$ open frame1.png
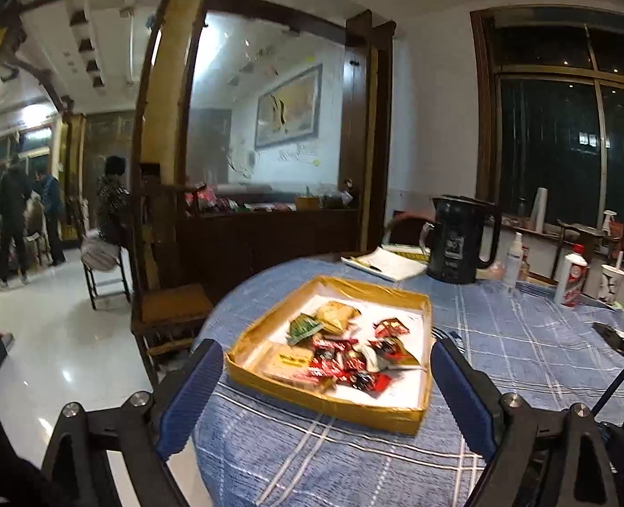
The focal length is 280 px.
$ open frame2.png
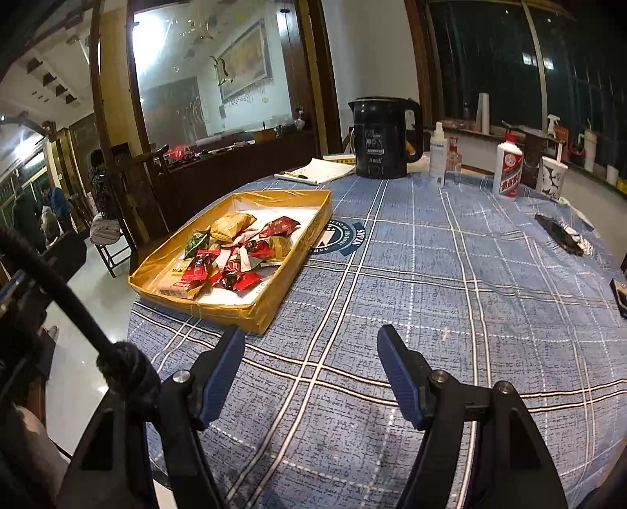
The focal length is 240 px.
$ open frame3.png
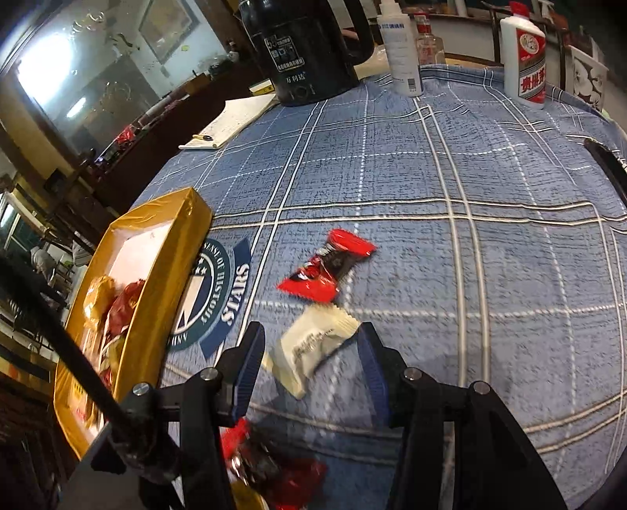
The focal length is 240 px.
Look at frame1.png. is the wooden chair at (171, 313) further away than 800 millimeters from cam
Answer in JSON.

{"answer": true}

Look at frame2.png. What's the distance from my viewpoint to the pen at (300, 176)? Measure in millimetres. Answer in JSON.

{"answer_mm": 678}

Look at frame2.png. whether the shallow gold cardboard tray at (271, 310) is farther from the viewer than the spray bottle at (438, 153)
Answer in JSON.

{"answer": false}

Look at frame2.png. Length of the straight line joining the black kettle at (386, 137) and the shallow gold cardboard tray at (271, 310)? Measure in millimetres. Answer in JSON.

{"answer_mm": 555}

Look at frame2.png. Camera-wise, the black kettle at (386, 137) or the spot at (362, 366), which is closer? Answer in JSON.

{"answer": "spot at (362, 366)"}

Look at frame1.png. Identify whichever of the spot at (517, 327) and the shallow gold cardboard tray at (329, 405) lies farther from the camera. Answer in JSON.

{"answer": "spot at (517, 327)"}

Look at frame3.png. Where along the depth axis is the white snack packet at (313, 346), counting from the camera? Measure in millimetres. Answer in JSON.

{"answer_mm": 122}

